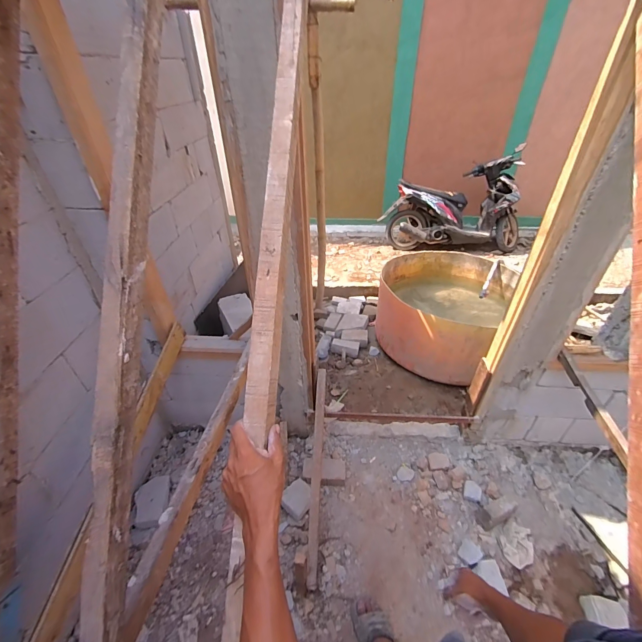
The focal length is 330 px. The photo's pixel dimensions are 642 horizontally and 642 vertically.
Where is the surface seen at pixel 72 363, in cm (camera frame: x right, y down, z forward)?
(-89.8, 15.4, 118.7)

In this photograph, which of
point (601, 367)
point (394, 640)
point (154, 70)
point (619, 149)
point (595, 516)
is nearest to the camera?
point (154, 70)

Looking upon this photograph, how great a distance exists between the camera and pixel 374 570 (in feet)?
4.556

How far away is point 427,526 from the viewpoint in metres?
1.519

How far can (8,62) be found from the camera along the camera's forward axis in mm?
710

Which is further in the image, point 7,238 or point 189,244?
point 189,244

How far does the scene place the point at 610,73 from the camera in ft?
2.776

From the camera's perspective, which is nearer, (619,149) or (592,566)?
(619,149)

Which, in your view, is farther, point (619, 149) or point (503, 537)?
point (503, 537)

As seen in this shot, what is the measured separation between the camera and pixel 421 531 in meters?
1.499

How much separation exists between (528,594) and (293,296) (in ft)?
5.056

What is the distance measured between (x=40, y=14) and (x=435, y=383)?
2.398 m

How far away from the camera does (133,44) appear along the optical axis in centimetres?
56.0

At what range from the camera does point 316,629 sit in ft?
4.046

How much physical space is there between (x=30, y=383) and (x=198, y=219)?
4.780ft

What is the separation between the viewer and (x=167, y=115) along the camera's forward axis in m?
1.775

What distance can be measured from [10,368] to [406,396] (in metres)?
1.948

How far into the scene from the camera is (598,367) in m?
1.405

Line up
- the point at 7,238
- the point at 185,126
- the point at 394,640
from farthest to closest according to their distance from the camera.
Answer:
1. the point at 185,126
2. the point at 394,640
3. the point at 7,238

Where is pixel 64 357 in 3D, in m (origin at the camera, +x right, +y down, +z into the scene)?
(-0.900, 0.127, 1.150)

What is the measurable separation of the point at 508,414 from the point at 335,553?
3.481ft

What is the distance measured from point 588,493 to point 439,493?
31.71 inches

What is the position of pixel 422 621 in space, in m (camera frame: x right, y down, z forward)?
(0.388, 1.153, 1.262)
